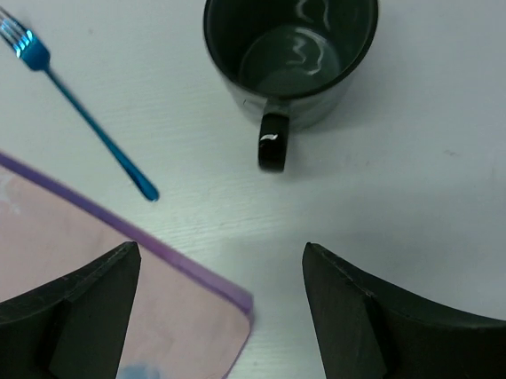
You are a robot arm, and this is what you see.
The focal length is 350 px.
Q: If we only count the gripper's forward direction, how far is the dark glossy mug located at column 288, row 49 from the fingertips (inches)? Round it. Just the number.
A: 7
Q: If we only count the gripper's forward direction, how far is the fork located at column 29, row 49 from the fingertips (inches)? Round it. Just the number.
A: 8
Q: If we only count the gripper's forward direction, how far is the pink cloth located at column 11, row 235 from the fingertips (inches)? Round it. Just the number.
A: 3
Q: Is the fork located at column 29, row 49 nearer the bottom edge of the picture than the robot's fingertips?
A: no
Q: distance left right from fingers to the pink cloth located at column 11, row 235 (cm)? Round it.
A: left by 17
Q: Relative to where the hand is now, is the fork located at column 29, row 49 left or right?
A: left
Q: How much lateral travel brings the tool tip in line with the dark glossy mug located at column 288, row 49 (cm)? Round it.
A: right by 5
